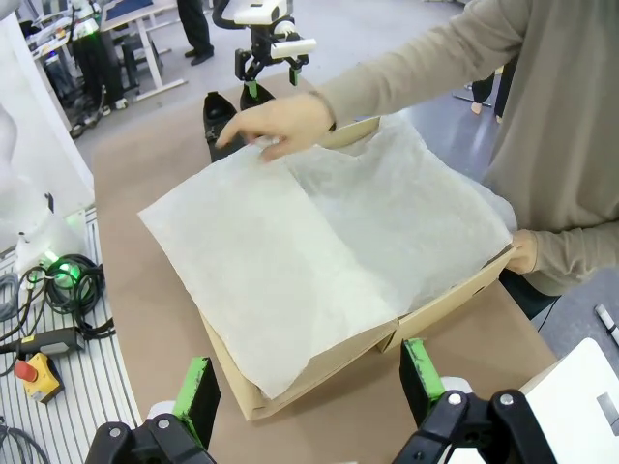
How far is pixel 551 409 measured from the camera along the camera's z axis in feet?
0.855

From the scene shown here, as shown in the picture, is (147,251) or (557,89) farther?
(147,251)

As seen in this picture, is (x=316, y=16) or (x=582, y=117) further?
(x=316, y=16)

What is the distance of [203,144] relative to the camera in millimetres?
764

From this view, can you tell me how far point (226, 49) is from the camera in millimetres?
2617

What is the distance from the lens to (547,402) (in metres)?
0.265

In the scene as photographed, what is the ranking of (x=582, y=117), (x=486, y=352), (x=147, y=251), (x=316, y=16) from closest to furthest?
(x=582, y=117), (x=486, y=352), (x=147, y=251), (x=316, y=16)

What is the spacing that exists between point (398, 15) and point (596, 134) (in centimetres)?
334.1

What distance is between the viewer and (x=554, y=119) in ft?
1.148

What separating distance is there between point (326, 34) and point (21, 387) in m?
3.137

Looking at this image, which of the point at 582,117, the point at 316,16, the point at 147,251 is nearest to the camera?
the point at 582,117

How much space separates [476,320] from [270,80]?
0.765 metres

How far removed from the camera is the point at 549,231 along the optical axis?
16.94 inches

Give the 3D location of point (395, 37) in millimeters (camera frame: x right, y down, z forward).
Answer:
(756, -1715, 2533)

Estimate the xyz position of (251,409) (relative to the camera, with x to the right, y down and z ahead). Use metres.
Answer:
(-0.064, 0.203, 0.395)

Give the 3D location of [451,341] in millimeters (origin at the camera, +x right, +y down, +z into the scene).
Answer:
(198, 133, 437)

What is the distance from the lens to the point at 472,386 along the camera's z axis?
15.71 inches

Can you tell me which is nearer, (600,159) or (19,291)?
(600,159)

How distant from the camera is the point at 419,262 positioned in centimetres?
46.7

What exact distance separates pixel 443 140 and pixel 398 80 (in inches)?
61.75

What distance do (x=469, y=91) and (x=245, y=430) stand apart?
231.9cm

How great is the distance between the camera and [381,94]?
1.293ft

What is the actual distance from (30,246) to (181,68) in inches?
95.52
